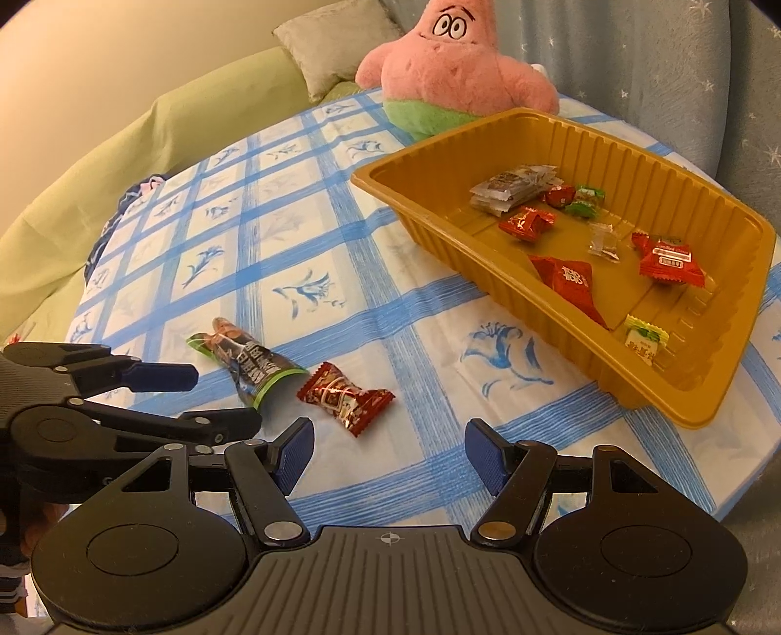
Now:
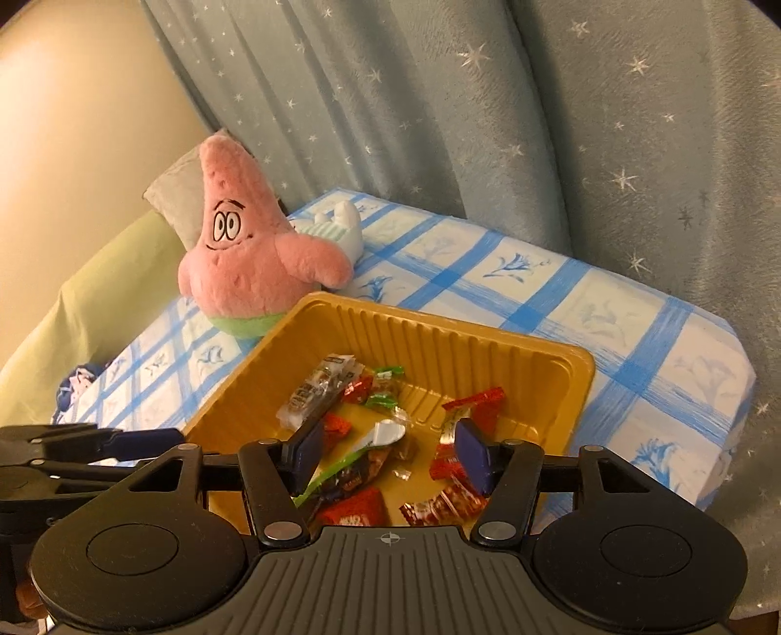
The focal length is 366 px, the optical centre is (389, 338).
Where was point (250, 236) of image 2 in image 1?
[474, 43]
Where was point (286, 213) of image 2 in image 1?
hidden
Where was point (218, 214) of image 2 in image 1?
[445, 15]
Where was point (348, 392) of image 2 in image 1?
[551, 192]
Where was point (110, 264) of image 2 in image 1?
[218, 86]
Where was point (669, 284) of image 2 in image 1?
out of view
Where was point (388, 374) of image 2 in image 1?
[591, 192]
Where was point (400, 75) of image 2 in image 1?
out of view
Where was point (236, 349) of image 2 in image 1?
[400, 147]
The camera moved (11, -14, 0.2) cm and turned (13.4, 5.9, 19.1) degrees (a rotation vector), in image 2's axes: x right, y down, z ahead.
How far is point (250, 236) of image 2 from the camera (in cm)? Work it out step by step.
Match in image 1: (474, 43)
Lens distortion: too large to triangulate
Depth: about 36.2 cm
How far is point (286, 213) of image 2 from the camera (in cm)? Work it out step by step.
Match in image 1: hidden, so can't triangulate
Depth: about 129.9 cm
